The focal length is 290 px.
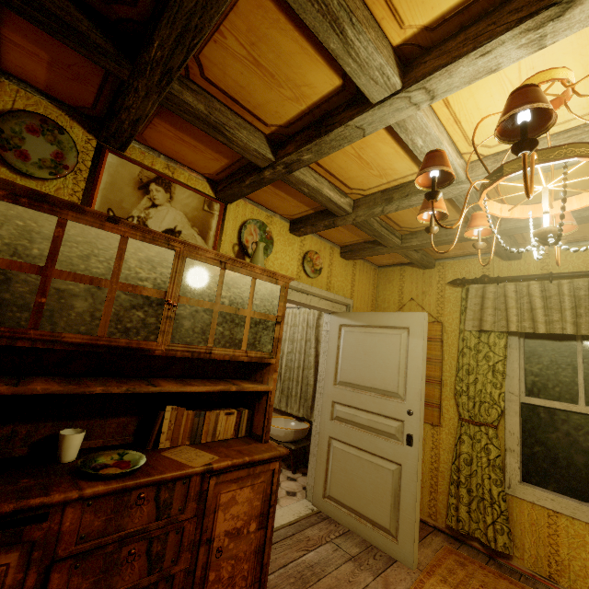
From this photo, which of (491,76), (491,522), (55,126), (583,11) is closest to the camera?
(583,11)

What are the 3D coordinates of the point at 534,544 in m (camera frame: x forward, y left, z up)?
(2.51, -2.04, -2.13)

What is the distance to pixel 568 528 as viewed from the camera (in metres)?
2.38

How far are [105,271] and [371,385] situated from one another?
2485mm

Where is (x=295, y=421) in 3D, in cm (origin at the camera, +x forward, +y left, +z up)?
(463, -2, -199)

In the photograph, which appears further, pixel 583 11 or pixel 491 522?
pixel 491 522

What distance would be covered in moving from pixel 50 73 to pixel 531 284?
385 centimetres

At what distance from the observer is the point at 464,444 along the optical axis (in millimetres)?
2910

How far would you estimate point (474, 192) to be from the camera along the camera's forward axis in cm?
197

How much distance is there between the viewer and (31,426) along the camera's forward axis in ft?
5.03

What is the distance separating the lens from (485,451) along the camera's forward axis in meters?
2.77

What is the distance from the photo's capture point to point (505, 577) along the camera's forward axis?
243 centimetres

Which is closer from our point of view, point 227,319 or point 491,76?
point 491,76

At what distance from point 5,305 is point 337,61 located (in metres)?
1.69

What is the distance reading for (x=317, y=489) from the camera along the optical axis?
3.15m

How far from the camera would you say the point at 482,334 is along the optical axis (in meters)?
3.01

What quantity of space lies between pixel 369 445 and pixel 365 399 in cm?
42

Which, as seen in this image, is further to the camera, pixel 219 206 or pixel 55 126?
pixel 219 206

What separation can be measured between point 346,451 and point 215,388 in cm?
181

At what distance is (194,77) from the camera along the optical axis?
4.86 feet

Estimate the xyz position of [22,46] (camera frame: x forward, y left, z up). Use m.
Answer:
(1.43, 1.32, 1.20)

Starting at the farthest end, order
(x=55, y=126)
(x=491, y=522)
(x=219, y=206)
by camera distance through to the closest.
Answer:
(x=491, y=522)
(x=219, y=206)
(x=55, y=126)

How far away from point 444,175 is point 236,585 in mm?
2523
